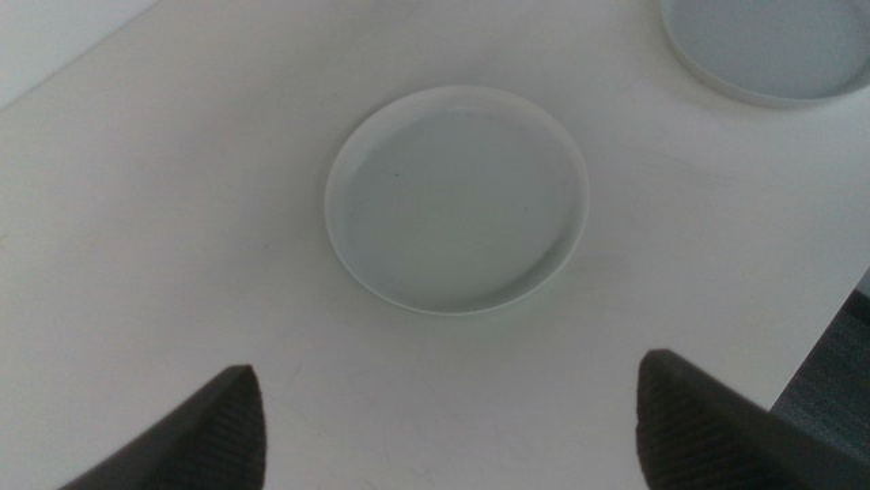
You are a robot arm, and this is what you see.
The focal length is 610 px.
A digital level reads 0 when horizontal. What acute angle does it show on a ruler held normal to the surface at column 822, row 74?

88 degrees

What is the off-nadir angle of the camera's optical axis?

29 degrees

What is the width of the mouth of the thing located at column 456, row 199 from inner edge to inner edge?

0.18 meters

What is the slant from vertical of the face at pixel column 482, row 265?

87 degrees

